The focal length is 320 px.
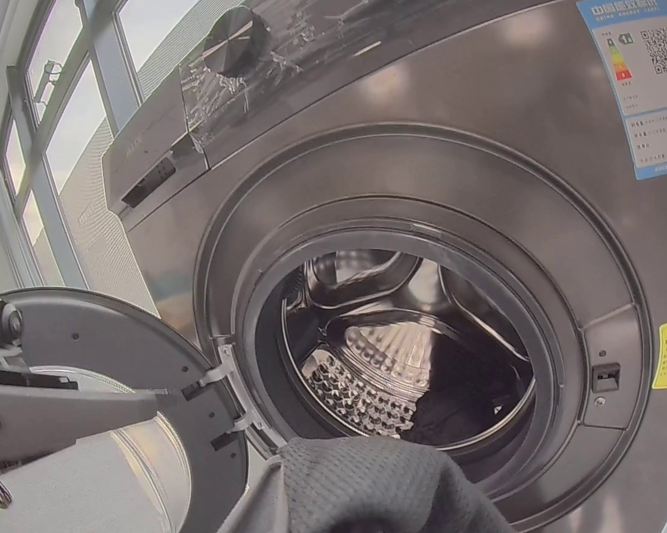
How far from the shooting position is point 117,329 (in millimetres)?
291

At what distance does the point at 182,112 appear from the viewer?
27.0 centimetres

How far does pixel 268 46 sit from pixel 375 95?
0.309 feet

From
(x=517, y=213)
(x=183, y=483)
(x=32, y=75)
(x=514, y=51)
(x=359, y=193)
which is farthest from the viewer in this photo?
(x=32, y=75)

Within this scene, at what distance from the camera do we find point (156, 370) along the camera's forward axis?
31.0cm

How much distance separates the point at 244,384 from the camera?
373 millimetres

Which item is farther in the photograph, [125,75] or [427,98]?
[125,75]

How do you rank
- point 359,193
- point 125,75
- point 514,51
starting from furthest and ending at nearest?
point 125,75, point 359,193, point 514,51

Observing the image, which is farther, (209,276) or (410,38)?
(209,276)

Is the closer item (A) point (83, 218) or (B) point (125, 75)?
(B) point (125, 75)

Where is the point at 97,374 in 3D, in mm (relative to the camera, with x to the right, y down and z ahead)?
(-254, 116, 274)

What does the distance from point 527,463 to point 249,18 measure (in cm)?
43.8

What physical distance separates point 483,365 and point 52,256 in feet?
9.95

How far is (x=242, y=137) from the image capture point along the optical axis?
10.04 inches

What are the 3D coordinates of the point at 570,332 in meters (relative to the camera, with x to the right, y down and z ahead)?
(0.173, 0.044, 0.201)

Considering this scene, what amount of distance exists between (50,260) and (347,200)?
3.11 m

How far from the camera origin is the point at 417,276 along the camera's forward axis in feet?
1.75

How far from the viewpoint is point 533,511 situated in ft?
0.82

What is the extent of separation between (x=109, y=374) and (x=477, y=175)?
391mm

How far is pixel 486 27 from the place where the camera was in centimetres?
15.9

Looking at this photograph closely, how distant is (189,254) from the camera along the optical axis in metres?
0.34

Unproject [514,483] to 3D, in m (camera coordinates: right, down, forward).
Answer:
(0.182, 0.205, 0.247)

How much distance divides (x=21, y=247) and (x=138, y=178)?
3750 mm
